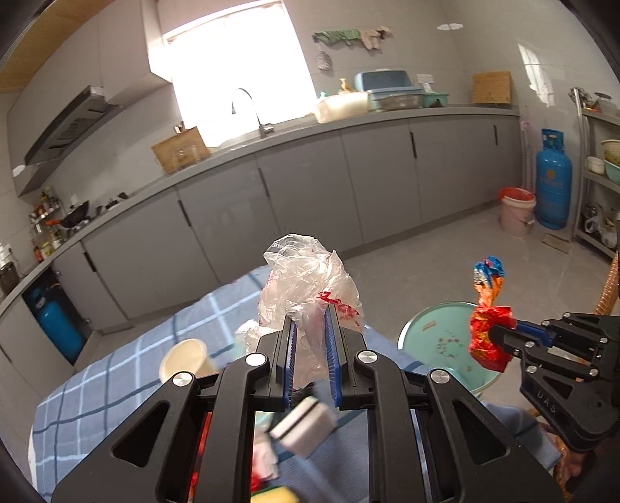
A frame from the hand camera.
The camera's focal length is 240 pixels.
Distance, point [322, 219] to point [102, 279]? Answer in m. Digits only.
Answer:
1.469
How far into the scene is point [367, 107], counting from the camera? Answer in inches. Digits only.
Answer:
41.5
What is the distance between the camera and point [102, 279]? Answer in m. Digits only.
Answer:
1.138
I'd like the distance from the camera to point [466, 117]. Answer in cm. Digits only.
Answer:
107.9
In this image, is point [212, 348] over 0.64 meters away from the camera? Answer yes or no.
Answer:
no
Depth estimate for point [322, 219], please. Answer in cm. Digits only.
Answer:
124.4
